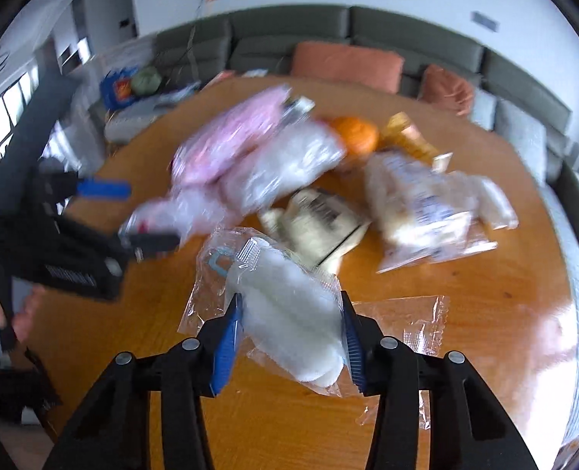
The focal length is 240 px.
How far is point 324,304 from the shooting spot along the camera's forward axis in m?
0.108

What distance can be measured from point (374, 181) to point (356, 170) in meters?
0.055

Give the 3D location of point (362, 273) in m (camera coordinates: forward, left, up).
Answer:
(0.184, -0.059, -0.031)

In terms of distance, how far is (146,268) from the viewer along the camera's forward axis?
0.582 ft

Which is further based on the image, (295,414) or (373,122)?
(373,122)

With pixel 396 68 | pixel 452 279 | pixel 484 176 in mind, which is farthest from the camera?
pixel 396 68

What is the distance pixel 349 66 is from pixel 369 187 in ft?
3.460

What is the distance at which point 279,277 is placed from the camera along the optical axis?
118 millimetres

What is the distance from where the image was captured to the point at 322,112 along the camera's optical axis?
319 millimetres

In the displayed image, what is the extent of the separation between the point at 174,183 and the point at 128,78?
1.875 meters

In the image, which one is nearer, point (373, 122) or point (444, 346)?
point (444, 346)

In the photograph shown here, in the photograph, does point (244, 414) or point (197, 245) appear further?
point (197, 245)

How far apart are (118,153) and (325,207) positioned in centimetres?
34.1

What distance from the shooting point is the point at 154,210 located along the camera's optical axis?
16.2 centimetres

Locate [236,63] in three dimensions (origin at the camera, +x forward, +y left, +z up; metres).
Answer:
(1.158, 0.327, 1.066)

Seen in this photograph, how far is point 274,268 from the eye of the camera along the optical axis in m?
0.121

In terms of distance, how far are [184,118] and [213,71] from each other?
1284 millimetres

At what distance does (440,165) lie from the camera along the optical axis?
0.208 m

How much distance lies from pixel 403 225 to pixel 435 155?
0.409ft

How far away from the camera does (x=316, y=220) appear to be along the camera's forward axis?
179mm

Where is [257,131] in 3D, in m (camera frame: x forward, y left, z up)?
(0.190, 0.027, 0.091)

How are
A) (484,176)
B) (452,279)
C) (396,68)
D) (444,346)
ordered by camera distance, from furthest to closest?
1. (396,68)
2. (484,176)
3. (452,279)
4. (444,346)

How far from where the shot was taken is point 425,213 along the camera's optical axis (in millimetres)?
148
